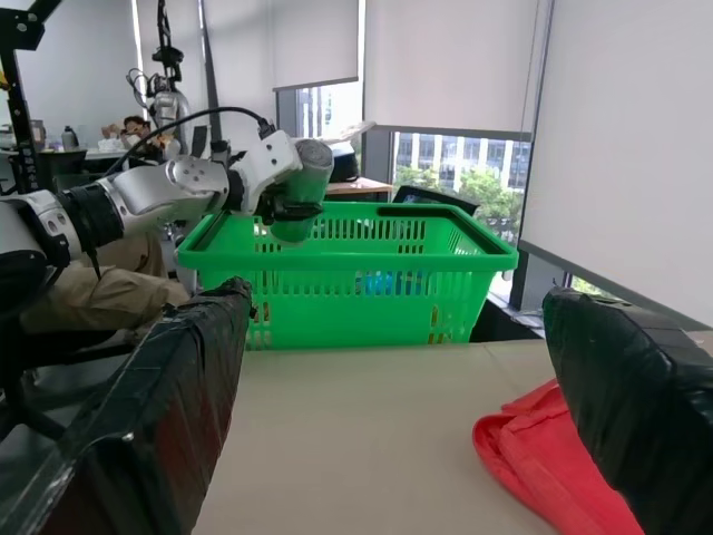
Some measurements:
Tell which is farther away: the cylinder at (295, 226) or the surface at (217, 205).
The cylinder at (295, 226).
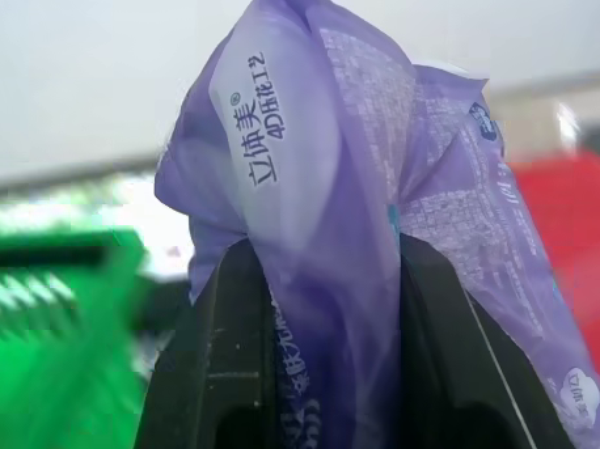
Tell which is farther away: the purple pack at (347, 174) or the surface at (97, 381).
The surface at (97, 381).
